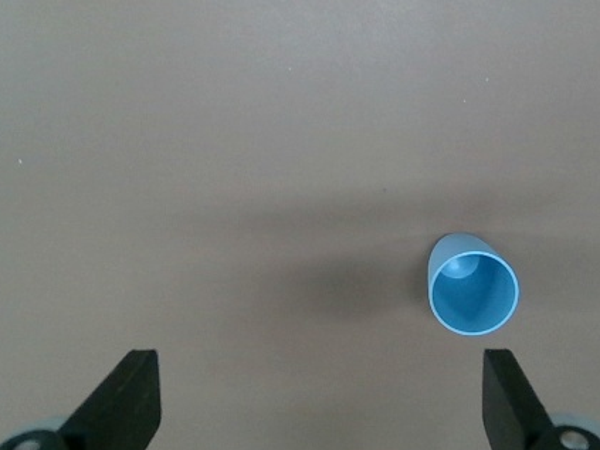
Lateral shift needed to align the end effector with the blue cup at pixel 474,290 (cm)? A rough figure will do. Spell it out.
right by thirteen centimetres
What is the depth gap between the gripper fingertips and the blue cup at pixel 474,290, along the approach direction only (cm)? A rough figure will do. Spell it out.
thirty-nine centimetres
